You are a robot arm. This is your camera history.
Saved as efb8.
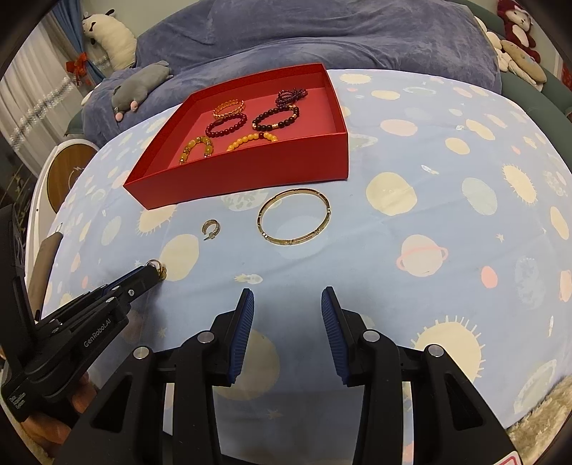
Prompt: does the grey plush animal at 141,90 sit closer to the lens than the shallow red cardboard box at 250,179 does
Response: nope

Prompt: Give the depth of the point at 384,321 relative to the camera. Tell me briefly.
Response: The camera is 127 millimetres from the point at 384,321.

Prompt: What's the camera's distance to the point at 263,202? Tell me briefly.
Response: Estimated at 200 millimetres.

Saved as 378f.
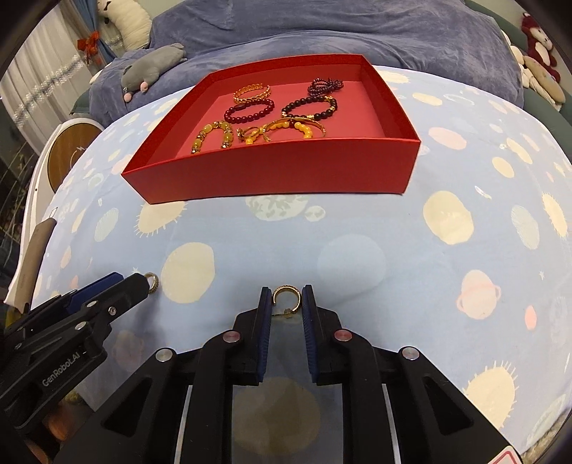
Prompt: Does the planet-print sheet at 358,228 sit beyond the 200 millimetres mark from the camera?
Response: nope

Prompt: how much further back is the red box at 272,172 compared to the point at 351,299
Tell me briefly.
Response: Depth difference is 24 millimetres.

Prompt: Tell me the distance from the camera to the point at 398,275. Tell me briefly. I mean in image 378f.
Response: Around 123 millimetres.

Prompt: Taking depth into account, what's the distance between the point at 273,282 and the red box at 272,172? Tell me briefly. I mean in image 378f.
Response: About 74 millimetres.

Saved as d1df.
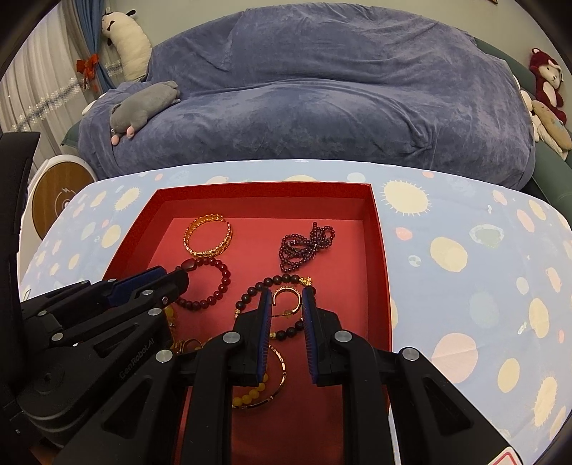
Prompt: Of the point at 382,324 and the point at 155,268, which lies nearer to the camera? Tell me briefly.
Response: It's the point at 382,324.

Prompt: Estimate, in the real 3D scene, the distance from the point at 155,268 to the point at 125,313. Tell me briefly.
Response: My estimate is 78 millimetres.

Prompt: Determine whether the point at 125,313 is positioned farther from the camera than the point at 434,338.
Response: nope

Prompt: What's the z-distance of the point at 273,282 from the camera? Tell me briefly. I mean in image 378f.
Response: About 136 millimetres.

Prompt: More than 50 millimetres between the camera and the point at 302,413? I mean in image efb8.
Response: yep

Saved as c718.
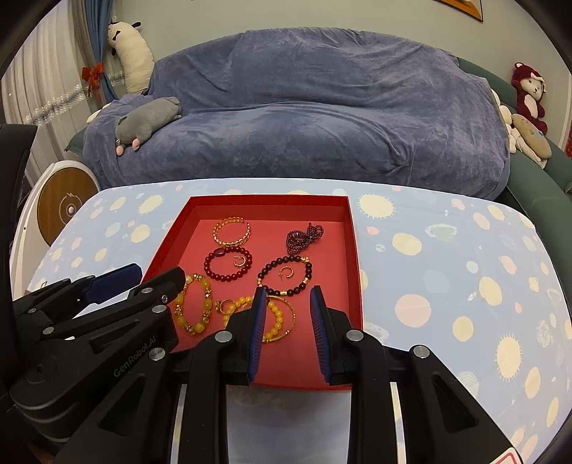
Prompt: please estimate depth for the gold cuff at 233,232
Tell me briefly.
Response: About 328 millimetres from the camera.

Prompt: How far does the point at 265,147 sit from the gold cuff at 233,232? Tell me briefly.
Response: Best guess: 555 millimetres.

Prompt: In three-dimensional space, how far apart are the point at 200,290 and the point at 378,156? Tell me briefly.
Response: The distance is about 754 millimetres.

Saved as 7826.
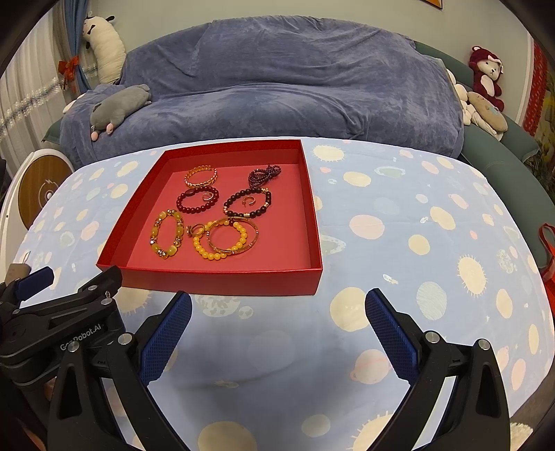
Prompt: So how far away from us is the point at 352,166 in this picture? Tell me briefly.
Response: About 360 millimetres from the camera.

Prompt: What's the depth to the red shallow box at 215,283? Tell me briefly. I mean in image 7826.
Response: 185 millimetres from the camera.

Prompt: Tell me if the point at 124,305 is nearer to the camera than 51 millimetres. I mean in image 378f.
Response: nope

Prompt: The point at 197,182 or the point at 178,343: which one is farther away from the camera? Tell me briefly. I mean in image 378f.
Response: Looks like the point at 197,182.

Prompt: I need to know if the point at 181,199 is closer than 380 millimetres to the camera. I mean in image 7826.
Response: yep

